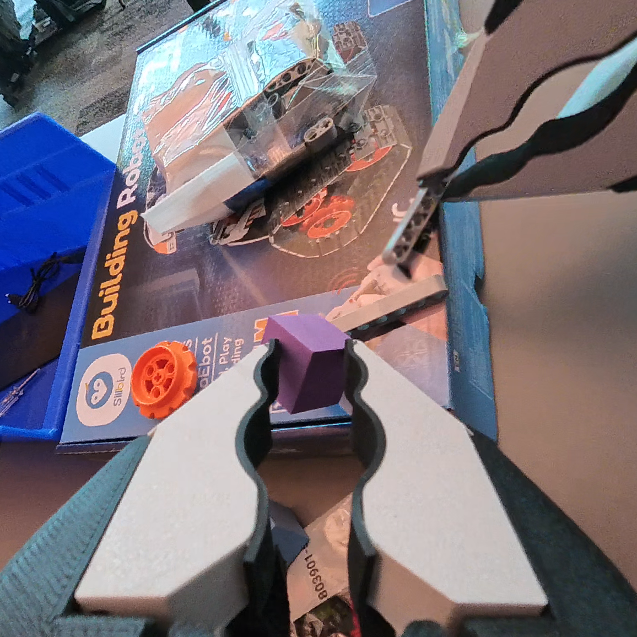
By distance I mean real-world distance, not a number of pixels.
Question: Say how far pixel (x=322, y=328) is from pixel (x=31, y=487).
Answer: 30.7 centimetres

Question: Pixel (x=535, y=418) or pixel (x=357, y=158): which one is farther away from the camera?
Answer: pixel (x=357, y=158)

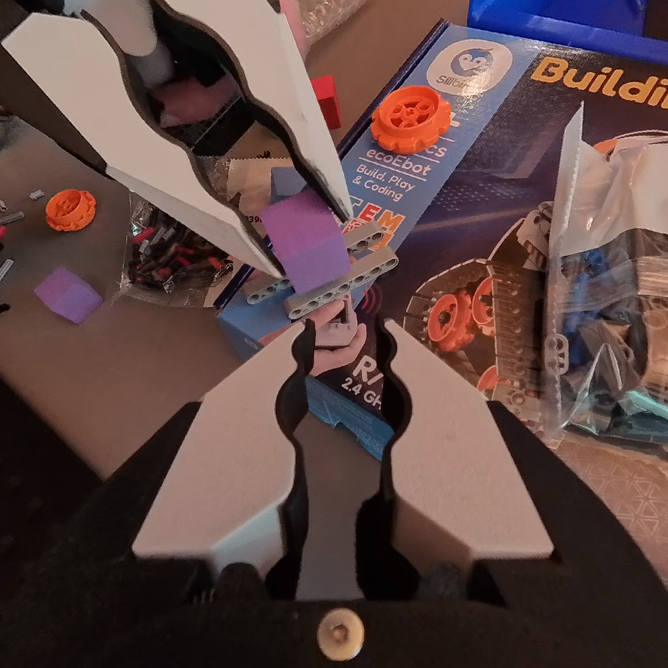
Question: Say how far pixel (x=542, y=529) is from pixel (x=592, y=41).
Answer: 26.9 centimetres

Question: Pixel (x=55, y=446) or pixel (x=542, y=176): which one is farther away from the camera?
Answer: pixel (x=55, y=446)

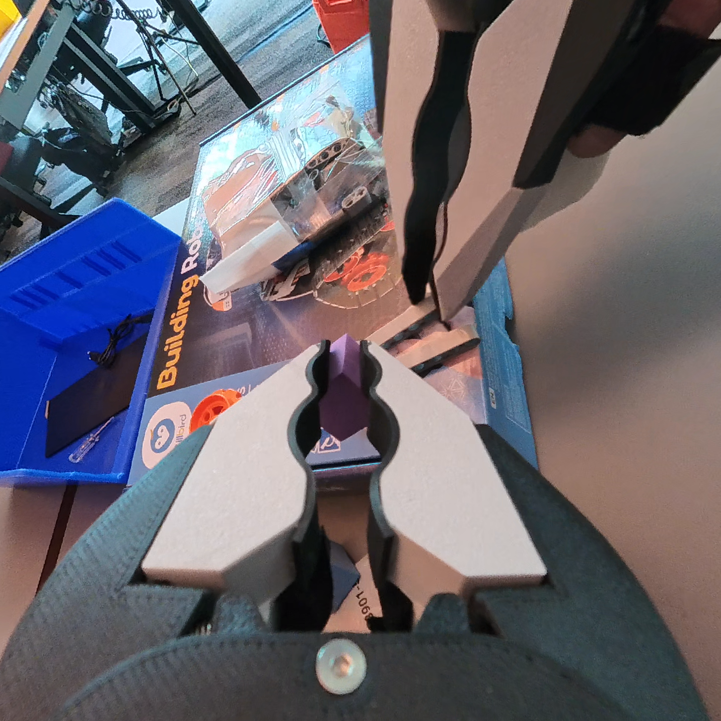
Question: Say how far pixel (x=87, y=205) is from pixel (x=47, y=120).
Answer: 161.5 centimetres

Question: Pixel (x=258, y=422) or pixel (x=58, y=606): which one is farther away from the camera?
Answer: pixel (x=258, y=422)

